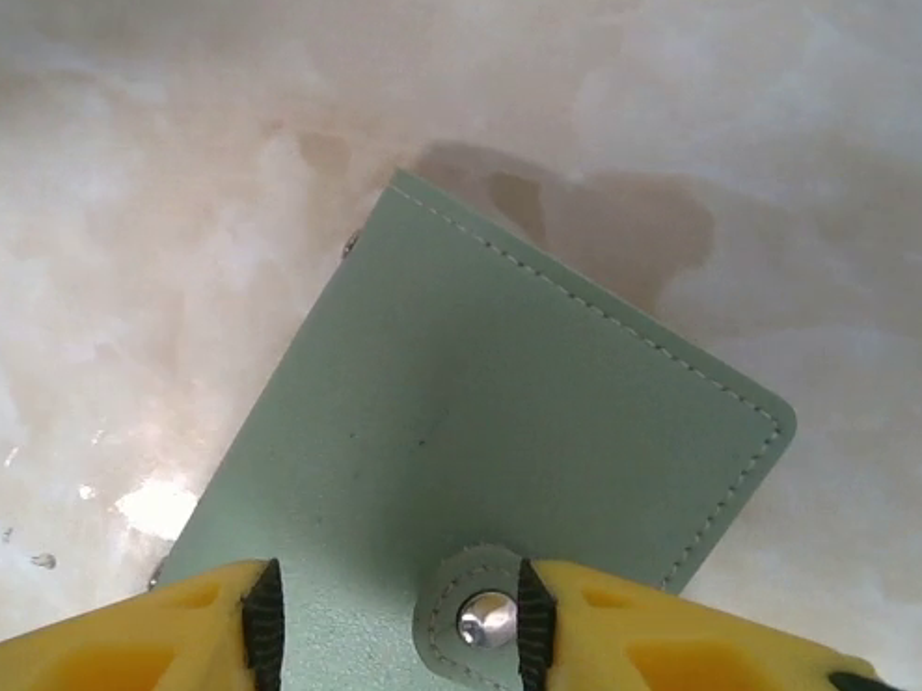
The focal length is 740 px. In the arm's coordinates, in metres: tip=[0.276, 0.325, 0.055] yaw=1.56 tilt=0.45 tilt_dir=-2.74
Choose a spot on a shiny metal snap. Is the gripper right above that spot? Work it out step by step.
Shiny metal snap: pixel (487, 617)
Where the gripper would land: (424, 543)
Gap right in the picture ≈ 0.009 m
Gap up in the picture ≈ -0.010 m
Picture right, in the arm's axes = (cos(yaw), sin(yaw)) = (cos(1.56), sin(1.56)) = (0.011, 1.000)
Picture up, in the arm's axes = (-sin(yaw), cos(yaw)) = (-1.000, 0.011)
Move = gap right × picture right + gap up × picture up = 0.009 × (0.011, 1.000) + (-0.010) × (-1.000, 0.011) = (0.010, 0.009) m
New position = tip + move = (0.276, 0.325) + (0.010, 0.009) = (0.286, 0.334) m
Distance to move = √(0.010² + 0.009²) = 0.013 m
Lined up (within 0.02 m)? 0.013 < 0.02, so yes
